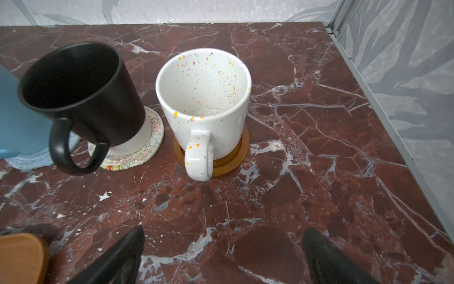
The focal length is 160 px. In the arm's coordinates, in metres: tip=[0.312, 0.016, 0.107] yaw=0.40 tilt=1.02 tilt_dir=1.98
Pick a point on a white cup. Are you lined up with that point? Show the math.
White cup: pixel (204, 84)
Where the gripper would land if it went straight down: (221, 241)
Gap right in the picture ≈ -0.018 m
Gap up in the picture ≈ 0.150 m
Picture right, in the arm's axes = (cos(yaw), sin(yaw)) = (cos(0.40), sin(0.40)) = (0.921, 0.389)
Picture up, in the arm's axes = (-sin(yaw), cos(yaw)) = (-0.389, 0.921)
Move = gap right × picture right + gap up × picture up = -0.018 × (0.921, 0.389) + 0.150 × (-0.389, 0.921) = (-0.075, 0.131) m
Goal = tip + move = (0.312, 0.016) + (-0.075, 0.131) = (0.237, 0.147) m
Length of the move = √((-0.075)² + 0.131²) = 0.151 m
Lined up (within 0.02 m)? 0.151 ≥ 0.02, so no
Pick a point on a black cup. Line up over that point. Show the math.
Black cup: pixel (76, 87)
Where the gripper would land if it went straight down: (221, 241)
Gap right in the picture ≈ -0.168 m
Gap up in the picture ≈ 0.147 m
Picture right, in the arm's axes = (cos(yaw), sin(yaw)) = (cos(0.40), sin(0.40)) = (0.921, 0.389)
Picture up, in the arm's axes = (-sin(yaw), cos(yaw)) = (-0.389, 0.921)
Move = gap right × picture right + gap up × picture up = -0.168 × (0.921, 0.389) + 0.147 × (-0.389, 0.921) = (-0.212, 0.070) m
Goal = tip + move = (0.312, 0.016) + (-0.212, 0.070) = (0.100, 0.086) m
Length of the move = √((-0.212)² + 0.070²) = 0.223 m
Lined up to begin with (within 0.02 m)? 0.223 ≥ 0.02, so no
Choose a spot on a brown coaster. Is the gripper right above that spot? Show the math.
Brown coaster: pixel (226, 165)
Where the gripper would land if it went straight down: (221, 241)
Gap right in the picture ≈ 0.007 m
Gap up in the picture ≈ 0.080 m
Picture right, in the arm's axes = (cos(yaw), sin(yaw)) = (cos(0.40), sin(0.40)) = (0.921, 0.389)
Picture up, in the arm's axes = (-sin(yaw), cos(yaw)) = (-0.389, 0.921)
Move = gap right × picture right + gap up × picture up = 0.007 × (0.921, 0.389) + 0.080 × (-0.389, 0.921) = (-0.025, 0.076) m
Goal = tip + move = (0.312, 0.016) + (-0.025, 0.076) = (0.287, 0.092) m
Length of the move = √((-0.025)² + 0.076²) = 0.080 m
Lined up (within 0.02 m)? 0.080 ≥ 0.02, so no
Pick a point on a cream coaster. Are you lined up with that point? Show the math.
Cream coaster: pixel (114, 163)
Where the gripper would land if it went straight down: (221, 241)
Gap right in the picture ≈ -0.145 m
Gap up in the picture ≈ 0.088 m
Picture right, in the arm's axes = (cos(yaw), sin(yaw)) = (cos(0.40), sin(0.40)) = (0.921, 0.389)
Picture up, in the arm's axes = (-sin(yaw), cos(yaw)) = (-0.389, 0.921)
Move = gap right × picture right + gap up × picture up = -0.145 × (0.921, 0.389) + 0.088 × (-0.389, 0.921) = (-0.168, 0.025) m
Goal = tip + move = (0.312, 0.016) + (-0.168, 0.025) = (0.144, 0.041) m
Length of the move = √((-0.168)² + 0.025²) = 0.170 m
Lined up (within 0.02 m)? 0.170 ≥ 0.02, so no
